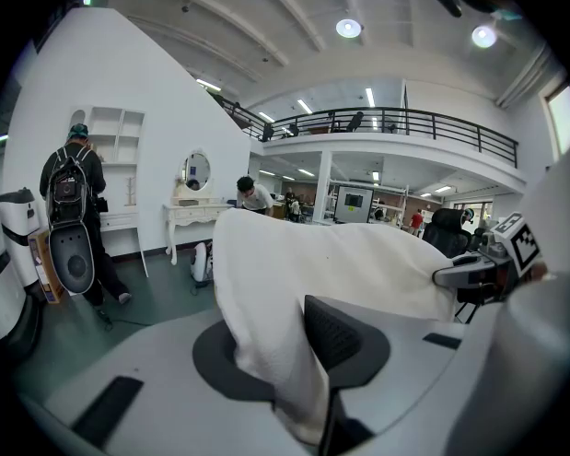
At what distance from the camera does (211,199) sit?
82.22 inches

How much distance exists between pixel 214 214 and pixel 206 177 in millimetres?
676

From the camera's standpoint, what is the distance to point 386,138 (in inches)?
91.93

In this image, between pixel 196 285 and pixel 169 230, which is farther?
pixel 169 230

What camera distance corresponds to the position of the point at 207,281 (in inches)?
53.10

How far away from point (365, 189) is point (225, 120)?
8.192ft

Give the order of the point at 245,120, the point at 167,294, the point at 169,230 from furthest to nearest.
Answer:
the point at 245,120 > the point at 169,230 > the point at 167,294

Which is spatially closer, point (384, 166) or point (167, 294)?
point (167, 294)

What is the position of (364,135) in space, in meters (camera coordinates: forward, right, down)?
(2.599, 1.816, -2.141)

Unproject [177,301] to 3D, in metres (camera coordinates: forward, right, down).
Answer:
(1.012, -0.990, 0.673)

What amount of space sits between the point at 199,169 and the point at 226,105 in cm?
335.4

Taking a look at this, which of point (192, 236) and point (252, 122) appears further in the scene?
point (252, 122)

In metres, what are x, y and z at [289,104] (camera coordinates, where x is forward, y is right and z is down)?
(5.331, 0.176, -5.874)

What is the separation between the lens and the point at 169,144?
142.0cm

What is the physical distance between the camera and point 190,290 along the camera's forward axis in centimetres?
119.0

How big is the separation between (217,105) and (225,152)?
840mm

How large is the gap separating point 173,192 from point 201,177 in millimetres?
484

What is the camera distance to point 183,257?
1.752 meters

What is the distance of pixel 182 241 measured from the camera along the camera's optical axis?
6.400ft

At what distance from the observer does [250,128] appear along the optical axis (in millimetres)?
4304

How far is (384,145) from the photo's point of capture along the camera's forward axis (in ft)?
8.031

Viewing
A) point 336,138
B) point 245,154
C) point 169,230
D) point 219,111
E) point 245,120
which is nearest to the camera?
point 169,230

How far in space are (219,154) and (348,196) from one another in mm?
2140
